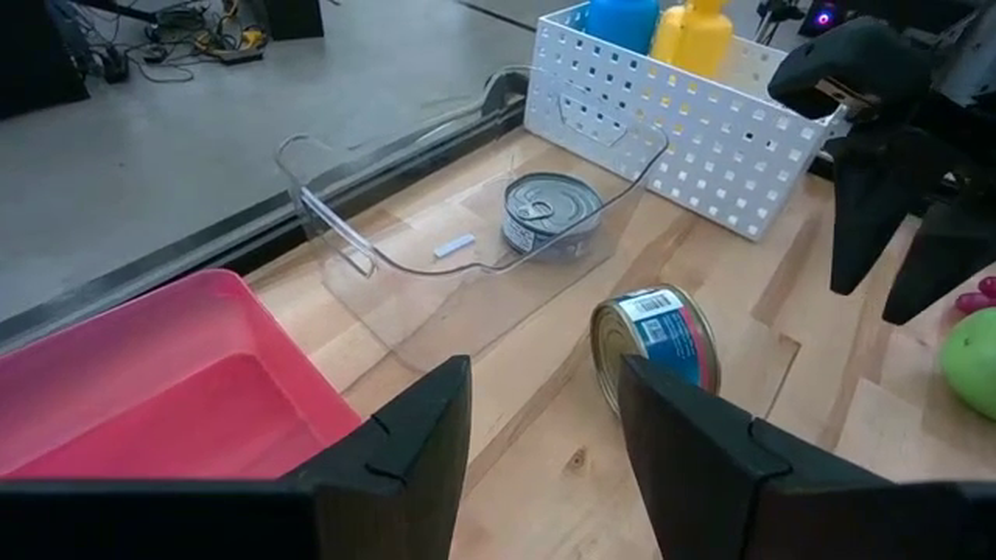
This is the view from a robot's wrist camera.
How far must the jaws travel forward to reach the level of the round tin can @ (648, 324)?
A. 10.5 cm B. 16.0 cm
B. 16.0 cm
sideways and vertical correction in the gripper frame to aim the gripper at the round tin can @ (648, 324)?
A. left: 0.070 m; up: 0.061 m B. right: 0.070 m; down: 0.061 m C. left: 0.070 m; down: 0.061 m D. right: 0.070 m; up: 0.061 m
B. right: 0.070 m; down: 0.061 m
